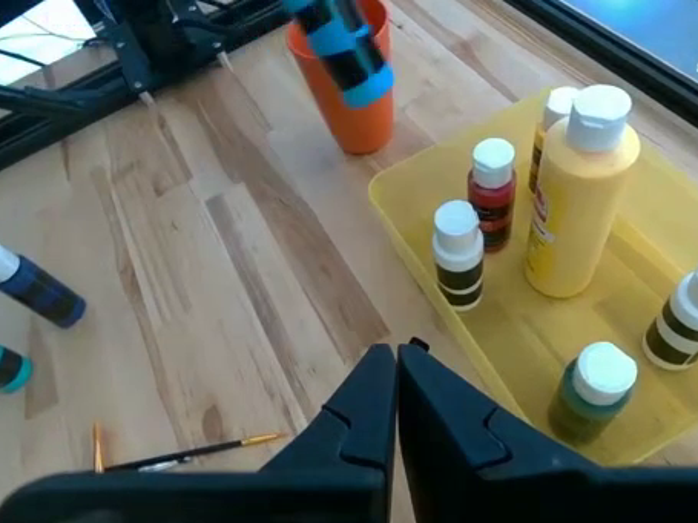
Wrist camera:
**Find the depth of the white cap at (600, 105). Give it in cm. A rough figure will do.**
Approx. 25 centimetres

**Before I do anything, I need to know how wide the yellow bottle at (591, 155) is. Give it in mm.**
Approx. 45 millimetres

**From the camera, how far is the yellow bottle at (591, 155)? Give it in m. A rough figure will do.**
Approx. 0.26 metres

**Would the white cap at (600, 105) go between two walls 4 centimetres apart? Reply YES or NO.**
YES

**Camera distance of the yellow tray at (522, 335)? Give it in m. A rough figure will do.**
Approx. 0.36 metres

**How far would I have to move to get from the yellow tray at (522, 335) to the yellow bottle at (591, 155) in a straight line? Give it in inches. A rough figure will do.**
Approx. 6 inches

